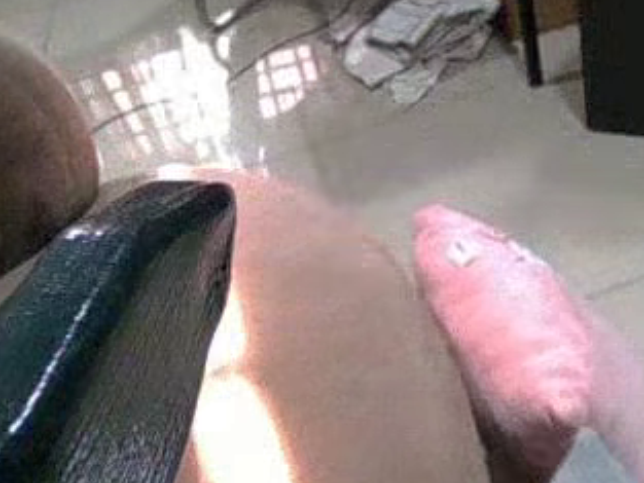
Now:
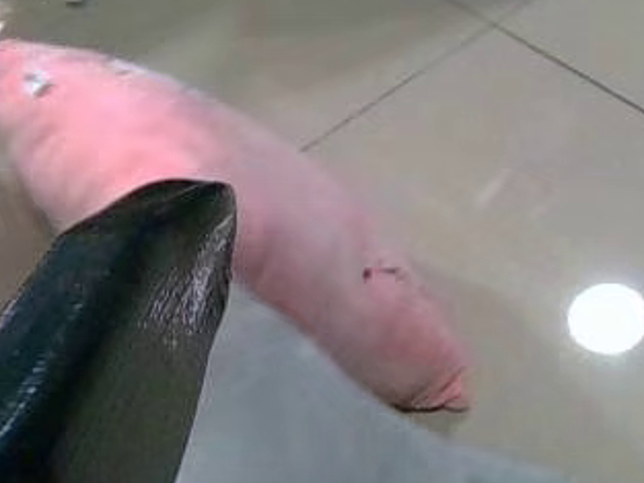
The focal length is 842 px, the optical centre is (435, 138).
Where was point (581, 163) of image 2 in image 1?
out of view
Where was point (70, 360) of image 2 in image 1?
on the gripper
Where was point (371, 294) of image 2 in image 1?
out of view
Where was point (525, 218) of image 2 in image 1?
out of view
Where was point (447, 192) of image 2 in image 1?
out of view
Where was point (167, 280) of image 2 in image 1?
on the gripper
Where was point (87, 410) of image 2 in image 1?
on the gripper
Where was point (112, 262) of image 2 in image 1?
on the gripper
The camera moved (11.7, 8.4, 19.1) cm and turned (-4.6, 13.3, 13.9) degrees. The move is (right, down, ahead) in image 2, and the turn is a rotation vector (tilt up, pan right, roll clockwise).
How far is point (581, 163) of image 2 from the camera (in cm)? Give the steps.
In image 1: out of view, so can't triangulate
Estimated depth ≈ 82.9 cm
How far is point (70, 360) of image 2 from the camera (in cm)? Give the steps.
In image 1: it moves with the camera, so can't triangulate
Estimated depth ≈ 6.4 cm
